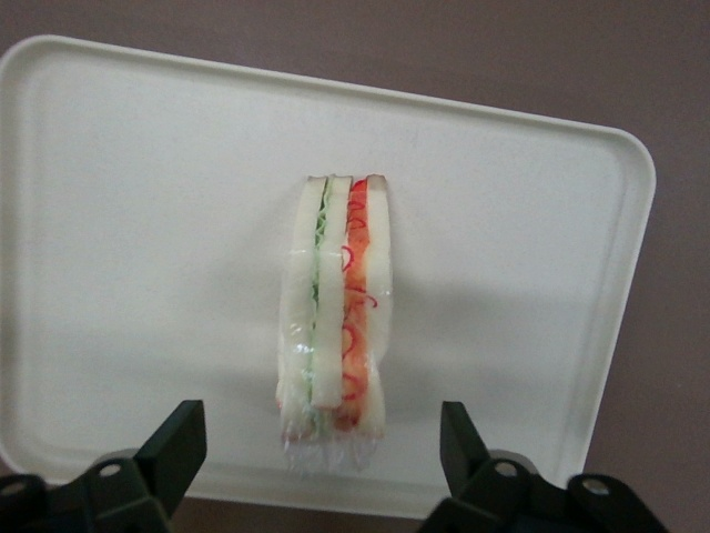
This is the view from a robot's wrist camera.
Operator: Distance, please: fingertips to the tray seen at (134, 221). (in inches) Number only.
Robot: 6.7
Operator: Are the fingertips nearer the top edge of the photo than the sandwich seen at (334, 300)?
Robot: no
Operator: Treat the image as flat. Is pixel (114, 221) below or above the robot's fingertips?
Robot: above
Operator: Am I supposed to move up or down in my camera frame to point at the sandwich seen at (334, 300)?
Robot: up
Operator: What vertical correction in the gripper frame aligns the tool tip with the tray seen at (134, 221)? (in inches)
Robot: up by 2.6
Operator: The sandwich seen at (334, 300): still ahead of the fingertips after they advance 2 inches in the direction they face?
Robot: no
